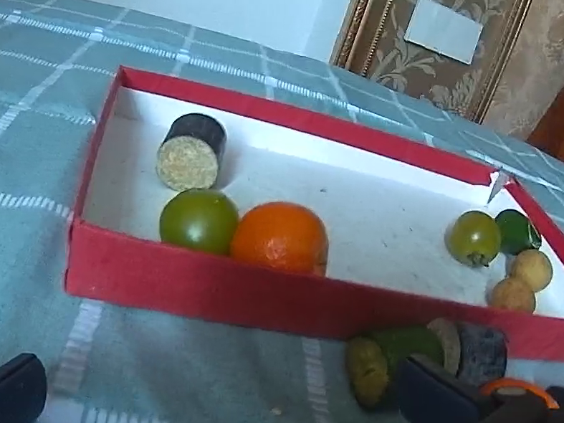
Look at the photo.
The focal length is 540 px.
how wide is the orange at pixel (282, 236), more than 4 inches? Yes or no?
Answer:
no
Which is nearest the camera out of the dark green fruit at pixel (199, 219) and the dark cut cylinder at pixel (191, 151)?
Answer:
dark green fruit
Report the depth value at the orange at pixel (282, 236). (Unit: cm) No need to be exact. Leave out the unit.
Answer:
20
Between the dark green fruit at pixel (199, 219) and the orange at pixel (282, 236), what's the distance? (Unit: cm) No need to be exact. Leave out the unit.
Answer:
3
